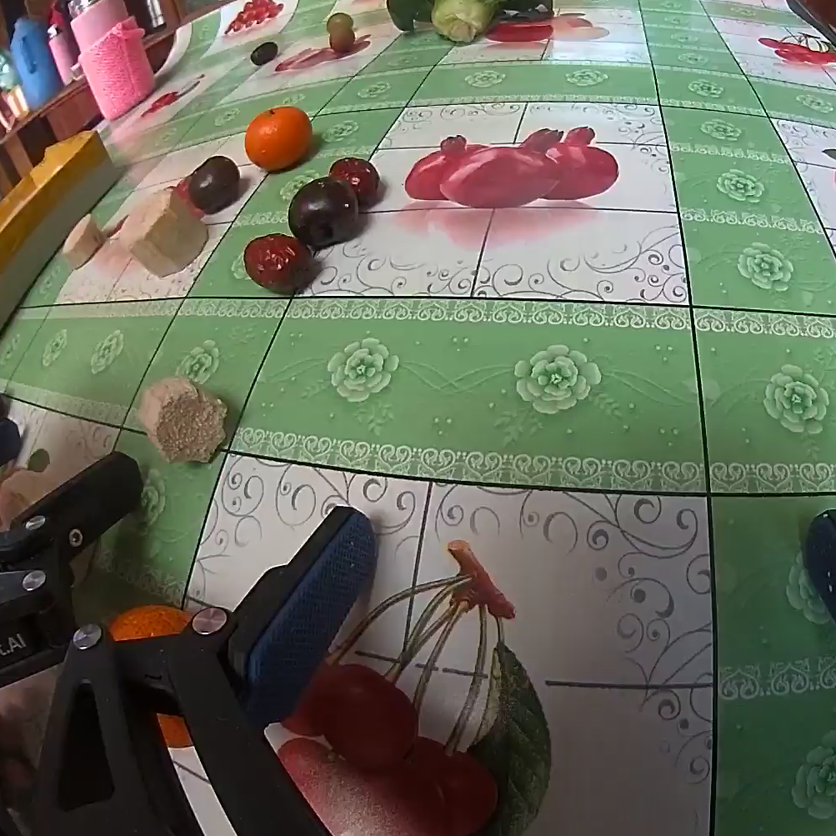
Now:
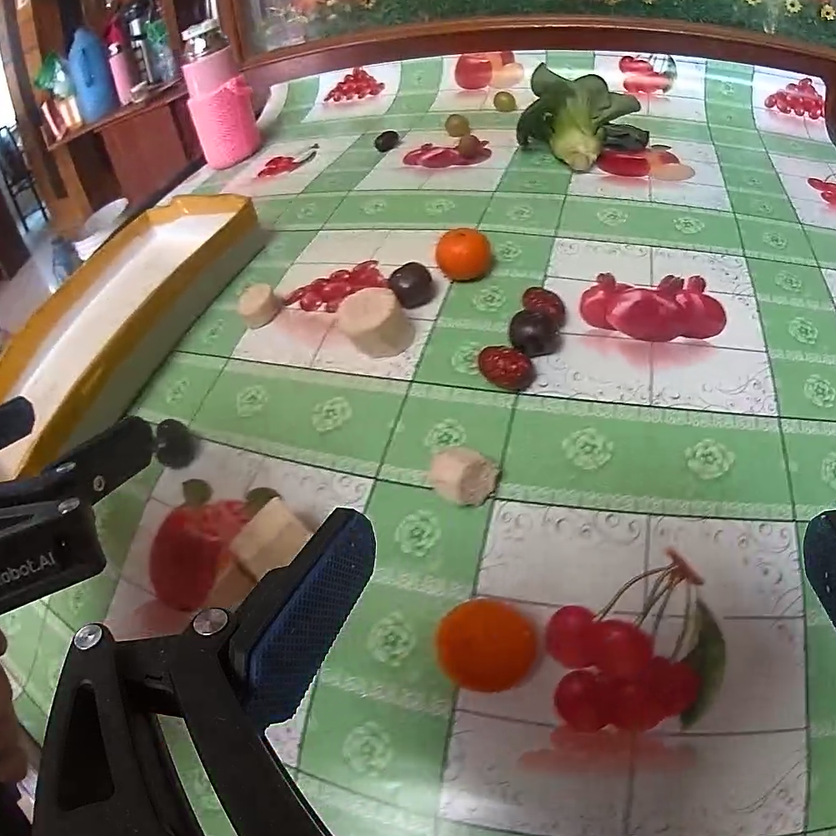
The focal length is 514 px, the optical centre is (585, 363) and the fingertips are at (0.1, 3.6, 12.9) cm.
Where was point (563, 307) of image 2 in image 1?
[380, 179]
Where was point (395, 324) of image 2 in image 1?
[176, 230]
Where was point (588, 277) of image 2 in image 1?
[432, 143]
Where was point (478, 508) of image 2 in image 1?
[207, 467]
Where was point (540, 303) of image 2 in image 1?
[344, 175]
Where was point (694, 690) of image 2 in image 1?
[489, 803]
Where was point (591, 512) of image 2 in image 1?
[344, 475]
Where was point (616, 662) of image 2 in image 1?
[356, 738]
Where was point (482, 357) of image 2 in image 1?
[249, 252]
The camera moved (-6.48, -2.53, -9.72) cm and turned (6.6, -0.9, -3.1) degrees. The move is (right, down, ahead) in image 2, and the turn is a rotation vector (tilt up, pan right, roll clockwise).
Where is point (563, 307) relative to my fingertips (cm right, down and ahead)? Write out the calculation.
Same point in image 1: (380, 179)
Lens distortion: too large to triangulate
Depth ≈ 28.8 cm
Right of the camera = (x - centre x) · depth / focal length = (563 - 585) · 28.8 / 514 = -1.2 cm
Down from the camera = (y - centre y) · depth / focal length = (307 - 363) · 28.8 / 514 = -3.1 cm
From the fingertips = (right, down, depth) - fingertips = (-1.2, -3.1, 28.8) - (0.1, 3.6, 12.9) = (-1.3, -6.7, 15.9) cm
Would the fingertips close on that exact spot? no
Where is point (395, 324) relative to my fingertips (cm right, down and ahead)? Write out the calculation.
Same point in image 1: (176, 230)
Lens distortion: too large to triangulate
Depth ≈ 26.3 cm
Right of the camera ≈ -10.3 cm
Down from the camera ≈ -2.1 cm
From the fingertips = (right, down, depth) - fingertips = (-10.3, -2.1, 26.3) - (0.1, 3.6, 12.9) = (-10.4, -5.7, 13.4) cm
Would the fingertips close on that exact spot? no
